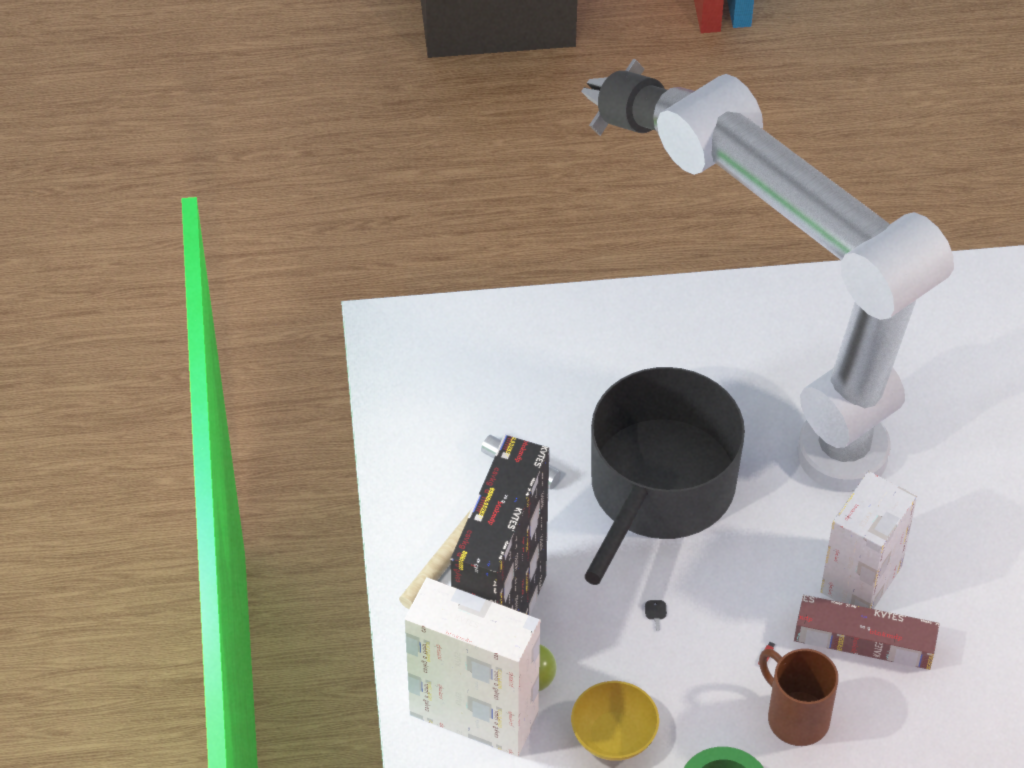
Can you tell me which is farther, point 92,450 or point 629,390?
point 92,450

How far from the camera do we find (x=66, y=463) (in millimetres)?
4470

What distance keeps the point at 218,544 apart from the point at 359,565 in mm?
921

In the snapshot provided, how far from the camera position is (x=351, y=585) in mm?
4333

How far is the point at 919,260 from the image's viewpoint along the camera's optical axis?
330.2cm

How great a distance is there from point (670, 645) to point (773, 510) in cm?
25.3

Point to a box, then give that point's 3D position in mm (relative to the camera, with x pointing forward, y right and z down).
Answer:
(868,542), at (3432, 443, 197)

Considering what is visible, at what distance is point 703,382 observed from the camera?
3.651m

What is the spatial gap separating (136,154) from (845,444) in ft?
5.762

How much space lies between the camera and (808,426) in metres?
3.694

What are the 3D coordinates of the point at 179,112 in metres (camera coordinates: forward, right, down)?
(4.923, -0.593, -0.484)

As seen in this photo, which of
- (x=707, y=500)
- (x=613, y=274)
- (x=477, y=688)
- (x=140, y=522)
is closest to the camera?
(x=477, y=688)

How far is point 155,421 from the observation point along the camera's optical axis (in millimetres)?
4520

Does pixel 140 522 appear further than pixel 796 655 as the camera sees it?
Yes

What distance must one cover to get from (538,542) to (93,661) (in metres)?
1.060

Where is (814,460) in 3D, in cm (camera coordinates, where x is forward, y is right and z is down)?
(366.1, 40.1, 10.1)

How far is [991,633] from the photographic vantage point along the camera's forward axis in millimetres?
3544

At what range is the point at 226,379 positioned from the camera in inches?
179.98
